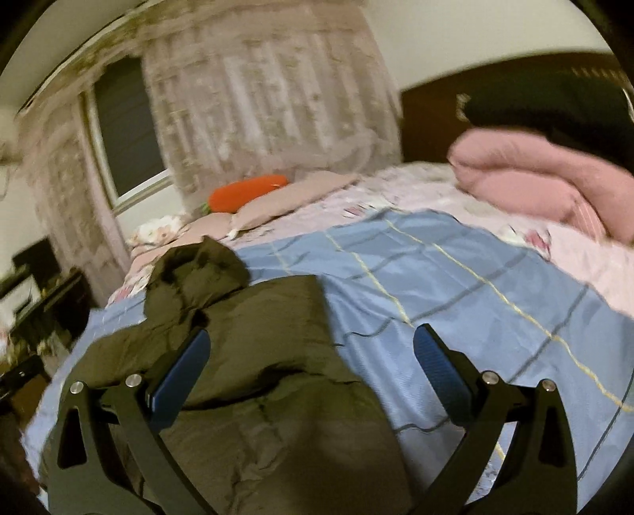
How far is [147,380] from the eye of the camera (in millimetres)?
61

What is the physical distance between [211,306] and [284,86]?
1.45m

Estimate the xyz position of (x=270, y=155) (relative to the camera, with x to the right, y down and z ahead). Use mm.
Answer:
(-271, -651, 1434)

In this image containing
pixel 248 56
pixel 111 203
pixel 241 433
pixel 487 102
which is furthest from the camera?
pixel 111 203

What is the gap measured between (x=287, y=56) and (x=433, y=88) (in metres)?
0.95

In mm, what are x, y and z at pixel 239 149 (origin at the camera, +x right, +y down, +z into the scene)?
(-463, -680, 1370)

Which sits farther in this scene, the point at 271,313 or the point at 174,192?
the point at 174,192

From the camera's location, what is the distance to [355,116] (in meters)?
1.44

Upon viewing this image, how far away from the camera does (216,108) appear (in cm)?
122.8

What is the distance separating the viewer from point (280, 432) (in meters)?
0.19

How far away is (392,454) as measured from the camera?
0.14 metres

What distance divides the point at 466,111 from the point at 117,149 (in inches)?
81.08

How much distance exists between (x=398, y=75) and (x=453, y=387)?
1.97m

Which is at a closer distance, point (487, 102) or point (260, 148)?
point (487, 102)

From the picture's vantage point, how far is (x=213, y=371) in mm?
265

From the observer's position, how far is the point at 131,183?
4.417 feet

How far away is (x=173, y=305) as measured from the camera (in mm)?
465

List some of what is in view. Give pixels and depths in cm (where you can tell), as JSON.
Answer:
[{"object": "folded pink duvet", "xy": [535, 186]}, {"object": "black garment", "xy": [555, 111]}, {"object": "jacket", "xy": [277, 428], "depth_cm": 19.7}, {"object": "sheet", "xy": [455, 297], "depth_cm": 32.2}]
